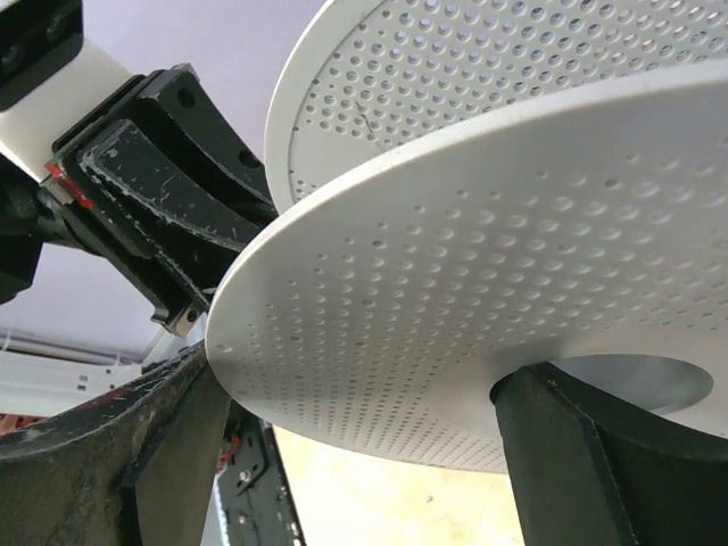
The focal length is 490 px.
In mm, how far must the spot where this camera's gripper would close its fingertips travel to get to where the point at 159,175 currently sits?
99

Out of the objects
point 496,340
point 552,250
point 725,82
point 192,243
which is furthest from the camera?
point 192,243

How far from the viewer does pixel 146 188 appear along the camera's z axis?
17.6 cm

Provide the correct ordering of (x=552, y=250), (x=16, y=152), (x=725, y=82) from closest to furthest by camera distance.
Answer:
1. (x=725, y=82)
2. (x=552, y=250)
3. (x=16, y=152)

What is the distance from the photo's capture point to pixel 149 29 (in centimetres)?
61.6

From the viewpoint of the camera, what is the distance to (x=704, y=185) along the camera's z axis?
67 mm

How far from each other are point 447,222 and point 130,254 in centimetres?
16.6

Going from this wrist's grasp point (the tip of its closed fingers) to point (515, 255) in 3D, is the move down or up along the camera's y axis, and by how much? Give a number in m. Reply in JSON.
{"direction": "up", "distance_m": 0.024}

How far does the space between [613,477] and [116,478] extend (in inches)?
2.99

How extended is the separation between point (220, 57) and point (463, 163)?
0.690m

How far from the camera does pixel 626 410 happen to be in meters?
0.085

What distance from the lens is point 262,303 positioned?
0.328 feet

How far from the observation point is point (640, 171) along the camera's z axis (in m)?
0.066

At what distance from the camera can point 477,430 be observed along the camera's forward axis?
14.7 centimetres

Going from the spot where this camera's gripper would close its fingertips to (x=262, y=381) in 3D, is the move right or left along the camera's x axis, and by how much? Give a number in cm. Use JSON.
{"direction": "left", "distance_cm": 2.8}

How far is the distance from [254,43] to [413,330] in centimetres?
67.0

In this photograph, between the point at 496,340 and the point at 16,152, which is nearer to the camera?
the point at 496,340

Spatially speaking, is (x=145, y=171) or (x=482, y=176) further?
(x=145, y=171)

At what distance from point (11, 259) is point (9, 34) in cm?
14.7

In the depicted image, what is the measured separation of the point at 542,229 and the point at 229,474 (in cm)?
65.6

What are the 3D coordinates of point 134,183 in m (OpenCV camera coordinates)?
(-0.079, -0.031, 0.173)

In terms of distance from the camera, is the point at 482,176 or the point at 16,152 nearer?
the point at 482,176

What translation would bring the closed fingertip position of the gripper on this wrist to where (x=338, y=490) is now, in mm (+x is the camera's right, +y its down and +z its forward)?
(-28, 205, 361)

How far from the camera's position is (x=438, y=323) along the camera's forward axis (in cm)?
10.0

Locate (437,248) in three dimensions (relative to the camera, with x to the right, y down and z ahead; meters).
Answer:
(0.012, -0.004, 0.083)

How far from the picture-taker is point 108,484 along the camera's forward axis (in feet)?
0.245

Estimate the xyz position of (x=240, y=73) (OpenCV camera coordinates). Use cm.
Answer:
(-17.1, -27.7, 68.9)
